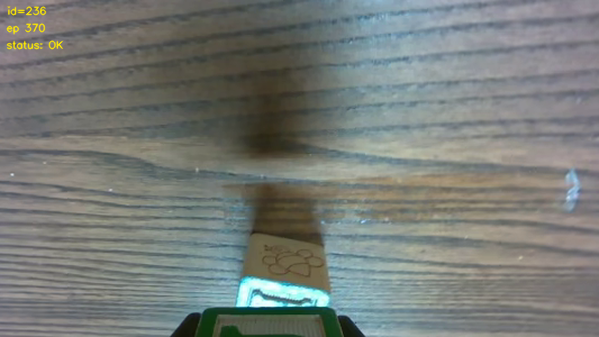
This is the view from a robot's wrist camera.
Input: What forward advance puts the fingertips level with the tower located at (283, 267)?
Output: about 35 mm
